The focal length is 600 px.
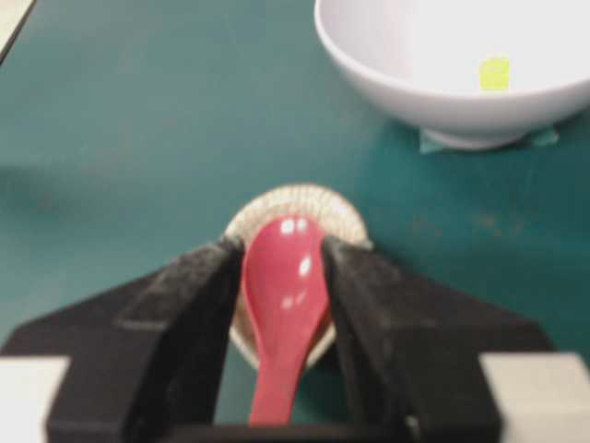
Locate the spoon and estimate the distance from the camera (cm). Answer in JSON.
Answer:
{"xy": [286, 285], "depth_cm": 23.5}

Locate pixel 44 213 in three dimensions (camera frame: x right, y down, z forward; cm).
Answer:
(-13.4, -0.9, 32.4)

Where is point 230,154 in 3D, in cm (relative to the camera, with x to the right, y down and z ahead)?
(-3.4, -4.2, 33.0)

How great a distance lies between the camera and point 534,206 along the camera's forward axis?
27.1 cm

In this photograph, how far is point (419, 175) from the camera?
0.970ft

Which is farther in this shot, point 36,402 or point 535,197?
point 535,197

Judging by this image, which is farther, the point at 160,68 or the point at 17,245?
the point at 160,68

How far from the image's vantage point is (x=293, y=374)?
20.7 cm

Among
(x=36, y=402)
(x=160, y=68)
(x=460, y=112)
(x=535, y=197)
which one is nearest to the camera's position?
(x=36, y=402)

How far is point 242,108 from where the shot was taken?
354 millimetres

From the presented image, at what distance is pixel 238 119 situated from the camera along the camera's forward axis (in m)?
0.35

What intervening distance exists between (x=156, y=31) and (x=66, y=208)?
16.9 centimetres

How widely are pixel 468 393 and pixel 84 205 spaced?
28.4 cm

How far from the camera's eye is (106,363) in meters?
0.08

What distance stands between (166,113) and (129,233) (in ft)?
0.31

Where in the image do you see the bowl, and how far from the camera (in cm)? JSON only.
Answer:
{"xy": [416, 97], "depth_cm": 23.6}

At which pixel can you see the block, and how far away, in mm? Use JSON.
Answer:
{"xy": [495, 73], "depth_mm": 300}

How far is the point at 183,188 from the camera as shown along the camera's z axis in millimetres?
319

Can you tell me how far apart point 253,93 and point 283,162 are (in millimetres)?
66

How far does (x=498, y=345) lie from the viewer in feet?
0.27
